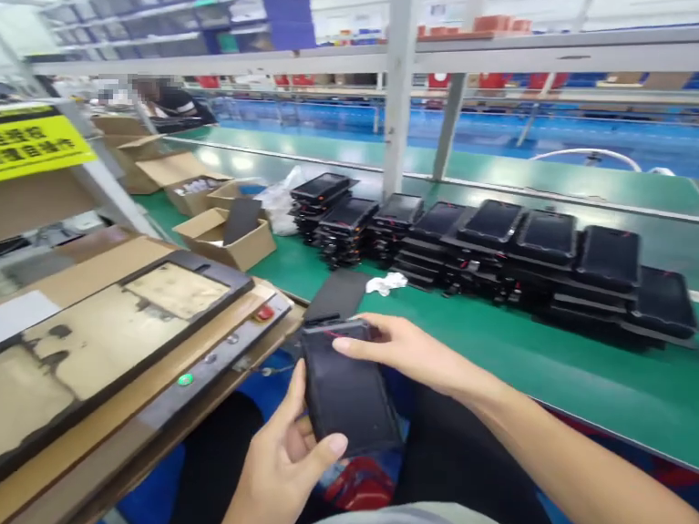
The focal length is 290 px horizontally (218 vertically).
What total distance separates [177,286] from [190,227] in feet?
0.954

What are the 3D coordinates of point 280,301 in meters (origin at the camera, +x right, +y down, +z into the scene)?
(-0.140, 0.102, 0.582)

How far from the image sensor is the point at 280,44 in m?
0.672

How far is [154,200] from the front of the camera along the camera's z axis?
1140 millimetres

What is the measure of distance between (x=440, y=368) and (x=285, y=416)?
168 millimetres

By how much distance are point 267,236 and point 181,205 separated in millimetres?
394

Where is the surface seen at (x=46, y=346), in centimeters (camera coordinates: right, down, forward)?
(-41.9, 15.3, 39.0)

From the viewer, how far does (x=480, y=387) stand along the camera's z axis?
288 millimetres

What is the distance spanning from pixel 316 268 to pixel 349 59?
0.637 m

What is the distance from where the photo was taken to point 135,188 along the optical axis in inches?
42.11

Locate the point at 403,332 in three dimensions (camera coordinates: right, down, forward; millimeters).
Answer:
(56, 97, 319)

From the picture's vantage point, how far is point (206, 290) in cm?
47.8

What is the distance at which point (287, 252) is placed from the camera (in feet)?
2.679

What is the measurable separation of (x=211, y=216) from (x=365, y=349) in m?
0.648

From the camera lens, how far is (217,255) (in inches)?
25.66

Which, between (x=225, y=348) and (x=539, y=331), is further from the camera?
(x=539, y=331)

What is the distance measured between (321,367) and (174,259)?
0.410 m

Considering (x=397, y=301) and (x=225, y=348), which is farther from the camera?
(x=397, y=301)

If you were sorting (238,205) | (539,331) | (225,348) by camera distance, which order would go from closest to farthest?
1. (225,348)
2. (539,331)
3. (238,205)

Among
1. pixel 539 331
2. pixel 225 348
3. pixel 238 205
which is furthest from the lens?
pixel 238 205

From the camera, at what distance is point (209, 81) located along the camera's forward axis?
4.630 meters

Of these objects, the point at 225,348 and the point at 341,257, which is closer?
the point at 225,348

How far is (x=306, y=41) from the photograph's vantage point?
2.279 ft
